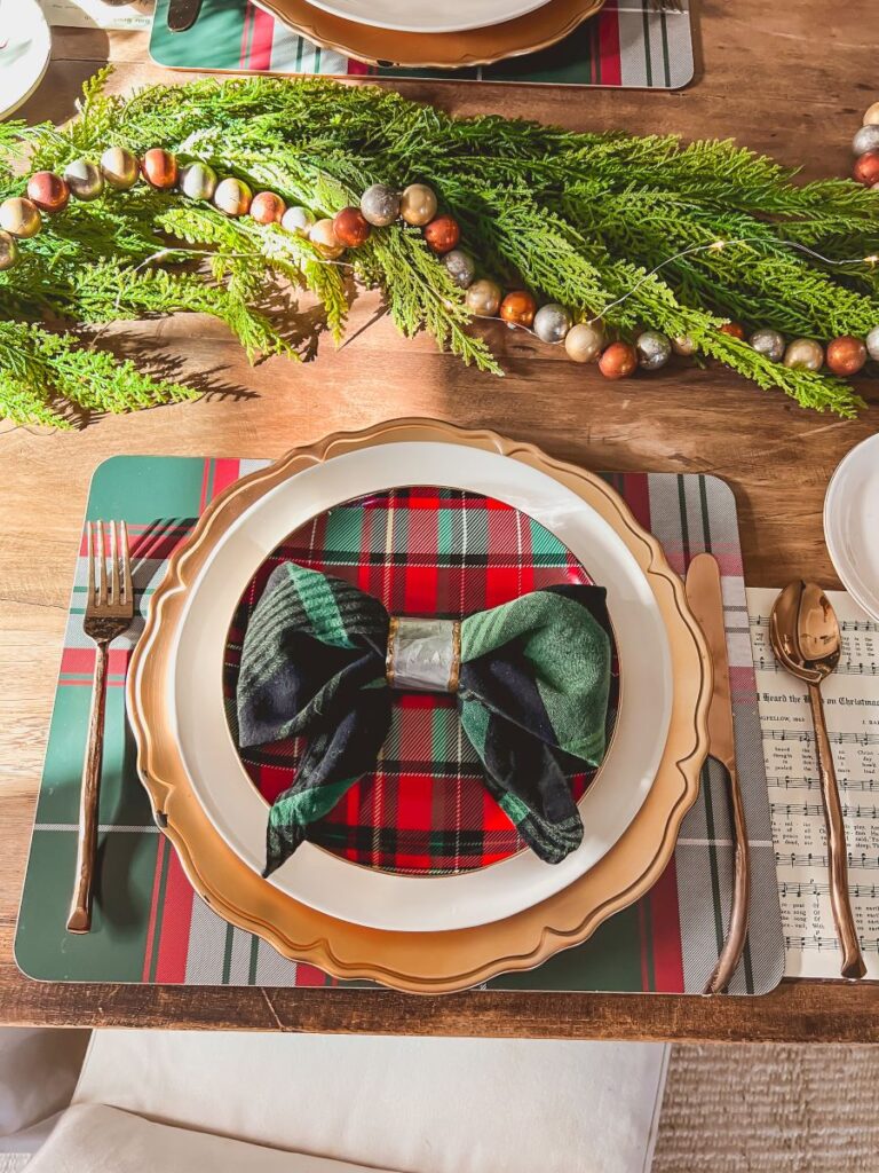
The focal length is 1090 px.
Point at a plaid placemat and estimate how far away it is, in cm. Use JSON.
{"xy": [227, 955], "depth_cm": 59.7}
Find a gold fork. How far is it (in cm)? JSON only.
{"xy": [102, 630], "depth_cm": 63.9}
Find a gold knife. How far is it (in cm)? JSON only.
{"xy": [725, 754], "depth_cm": 63.1}
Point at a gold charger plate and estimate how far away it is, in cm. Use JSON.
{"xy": [459, 944], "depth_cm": 56.4}
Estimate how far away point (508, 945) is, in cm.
56.3
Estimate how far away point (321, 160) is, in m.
0.720
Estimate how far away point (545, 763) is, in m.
0.550
